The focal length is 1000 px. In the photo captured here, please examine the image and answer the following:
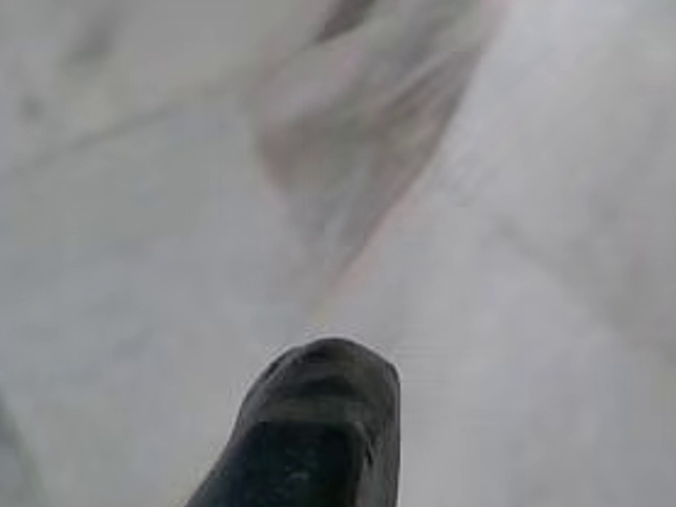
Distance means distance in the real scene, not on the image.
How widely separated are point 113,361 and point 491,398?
0.302m

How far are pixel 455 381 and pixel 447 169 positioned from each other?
0.146 m

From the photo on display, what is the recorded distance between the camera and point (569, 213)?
2.110 ft

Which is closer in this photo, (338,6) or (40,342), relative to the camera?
(338,6)

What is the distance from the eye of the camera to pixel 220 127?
740mm

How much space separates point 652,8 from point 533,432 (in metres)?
0.287

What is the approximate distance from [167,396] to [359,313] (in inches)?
6.78

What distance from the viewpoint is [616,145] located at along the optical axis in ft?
2.053

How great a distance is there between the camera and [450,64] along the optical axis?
669 mm

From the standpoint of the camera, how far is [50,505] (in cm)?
82.5

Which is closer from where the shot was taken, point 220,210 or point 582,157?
point 582,157

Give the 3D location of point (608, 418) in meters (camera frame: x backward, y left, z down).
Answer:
(-0.637, -0.180, 0.109)

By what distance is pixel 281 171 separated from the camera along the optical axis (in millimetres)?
723

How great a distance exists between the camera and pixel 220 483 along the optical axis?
71 mm

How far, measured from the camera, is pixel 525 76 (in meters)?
0.644

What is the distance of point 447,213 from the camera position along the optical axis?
676mm

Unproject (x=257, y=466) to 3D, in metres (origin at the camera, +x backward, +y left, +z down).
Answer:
(-0.070, 0.005, 0.015)

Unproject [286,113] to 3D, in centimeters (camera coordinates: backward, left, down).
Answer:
(-71.8, 3.3, -9.8)

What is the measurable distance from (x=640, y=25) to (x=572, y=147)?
0.087 meters

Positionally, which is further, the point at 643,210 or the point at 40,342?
the point at 40,342

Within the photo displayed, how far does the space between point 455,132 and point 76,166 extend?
0.306 metres
